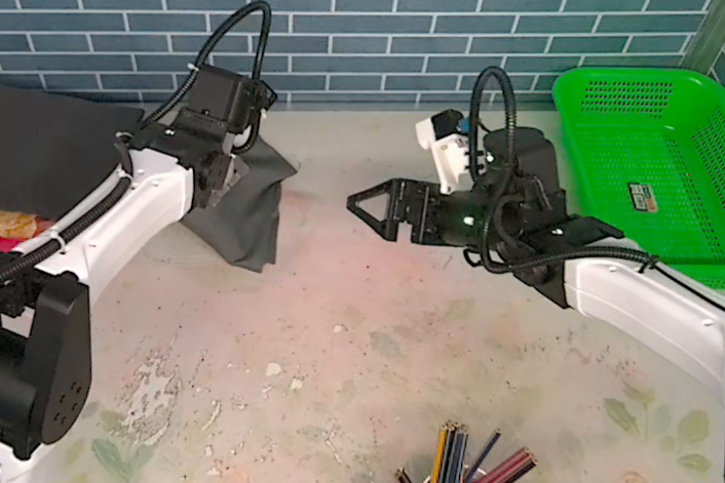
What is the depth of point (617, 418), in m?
0.91
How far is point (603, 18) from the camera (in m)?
1.14
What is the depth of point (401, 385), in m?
0.94
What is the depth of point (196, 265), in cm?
104.8
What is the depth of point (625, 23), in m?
1.15
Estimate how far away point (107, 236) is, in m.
0.58
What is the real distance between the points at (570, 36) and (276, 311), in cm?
62.1
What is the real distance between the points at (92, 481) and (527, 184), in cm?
58.3
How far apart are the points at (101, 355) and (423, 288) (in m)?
0.43
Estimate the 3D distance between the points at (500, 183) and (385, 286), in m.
0.36
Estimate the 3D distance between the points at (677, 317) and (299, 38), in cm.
73.9
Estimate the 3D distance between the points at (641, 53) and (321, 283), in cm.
63.5
